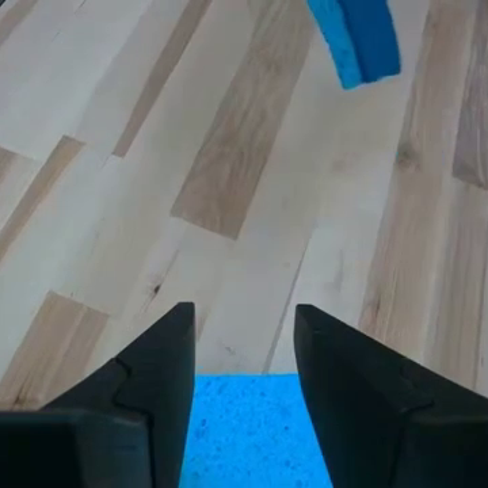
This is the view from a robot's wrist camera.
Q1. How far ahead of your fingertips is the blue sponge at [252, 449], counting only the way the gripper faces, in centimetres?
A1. About 7.6 cm along the axis.

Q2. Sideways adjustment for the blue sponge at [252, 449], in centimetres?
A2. Close to 1.5 cm to the right.

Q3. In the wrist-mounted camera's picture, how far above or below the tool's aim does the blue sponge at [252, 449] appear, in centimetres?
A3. About 11.7 cm down.

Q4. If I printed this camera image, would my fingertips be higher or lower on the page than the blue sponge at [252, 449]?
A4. In the camera image, the fingertips appear higher than the blue sponge at [252, 449].

